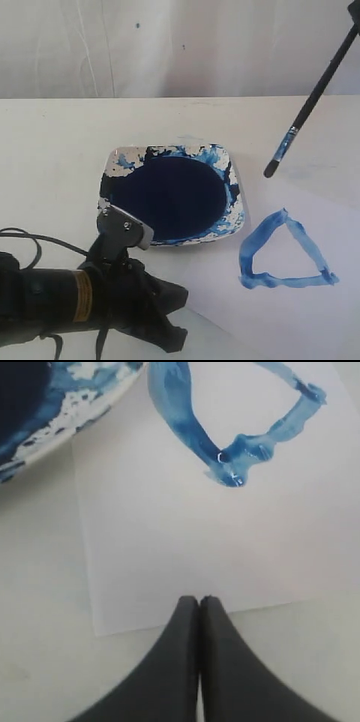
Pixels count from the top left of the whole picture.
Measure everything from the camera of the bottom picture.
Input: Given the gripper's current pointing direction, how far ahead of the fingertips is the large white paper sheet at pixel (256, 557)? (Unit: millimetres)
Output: 67 mm.
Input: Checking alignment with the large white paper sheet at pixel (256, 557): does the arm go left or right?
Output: Right.
